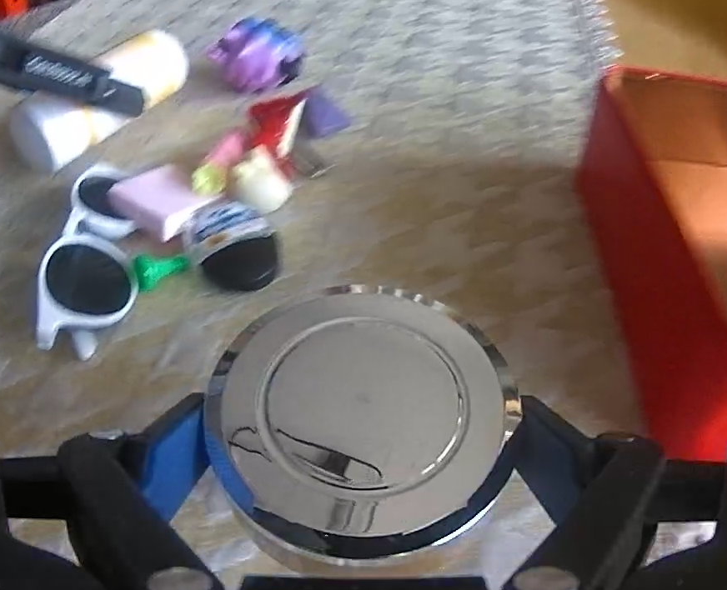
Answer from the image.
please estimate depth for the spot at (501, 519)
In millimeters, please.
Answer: 187 millimeters
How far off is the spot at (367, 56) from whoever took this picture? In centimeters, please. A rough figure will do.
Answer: 43 centimeters
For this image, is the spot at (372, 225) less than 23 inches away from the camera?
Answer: yes
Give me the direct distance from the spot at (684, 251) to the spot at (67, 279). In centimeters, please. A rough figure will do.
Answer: 24 centimeters
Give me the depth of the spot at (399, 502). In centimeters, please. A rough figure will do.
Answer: 10 centimeters
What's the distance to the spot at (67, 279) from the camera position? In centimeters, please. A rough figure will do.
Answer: 24 centimeters
